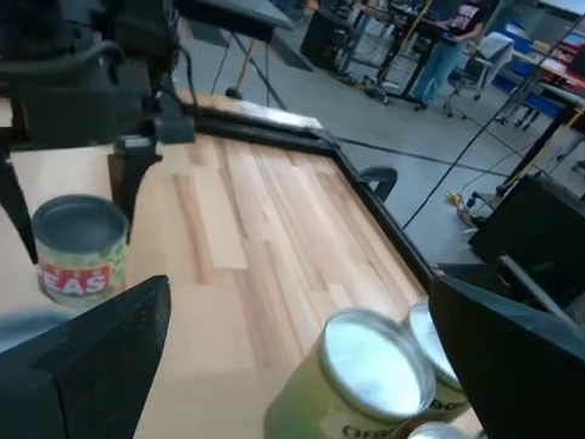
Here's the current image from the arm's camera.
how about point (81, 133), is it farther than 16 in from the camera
no
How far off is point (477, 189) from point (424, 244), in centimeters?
about 133.0 cm
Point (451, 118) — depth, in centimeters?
about 521.4 cm
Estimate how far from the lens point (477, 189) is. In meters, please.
about 3.506 m
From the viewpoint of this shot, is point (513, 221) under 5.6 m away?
yes
